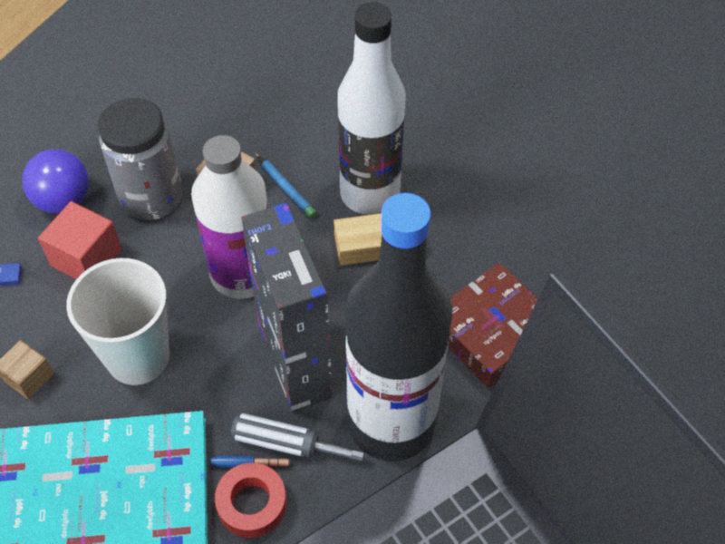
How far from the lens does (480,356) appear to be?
0.88 meters

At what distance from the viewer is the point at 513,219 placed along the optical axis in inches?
39.13

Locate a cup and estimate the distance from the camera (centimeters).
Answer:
(120, 313), 89.5 centimeters

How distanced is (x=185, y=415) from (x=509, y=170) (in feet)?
1.35

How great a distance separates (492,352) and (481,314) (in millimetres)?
39

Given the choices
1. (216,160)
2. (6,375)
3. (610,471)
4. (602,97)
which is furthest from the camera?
(602,97)

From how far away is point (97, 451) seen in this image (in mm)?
842

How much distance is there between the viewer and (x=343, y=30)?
44.75 inches

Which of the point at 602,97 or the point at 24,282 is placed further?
the point at 602,97

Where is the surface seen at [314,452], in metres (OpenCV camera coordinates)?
(-0.040, 0.152, 0.853)

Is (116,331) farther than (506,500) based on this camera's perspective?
Yes

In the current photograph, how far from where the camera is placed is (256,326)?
926 mm

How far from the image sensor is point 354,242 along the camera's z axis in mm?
948

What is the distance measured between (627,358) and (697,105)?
0.51 meters

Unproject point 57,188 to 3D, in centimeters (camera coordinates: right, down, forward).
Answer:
(-28.6, -7.9, 95.1)

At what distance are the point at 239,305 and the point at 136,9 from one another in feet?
1.37

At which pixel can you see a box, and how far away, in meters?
(489, 322), 0.895 meters

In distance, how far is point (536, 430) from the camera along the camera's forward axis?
785 millimetres

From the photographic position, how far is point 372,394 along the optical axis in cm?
76.0
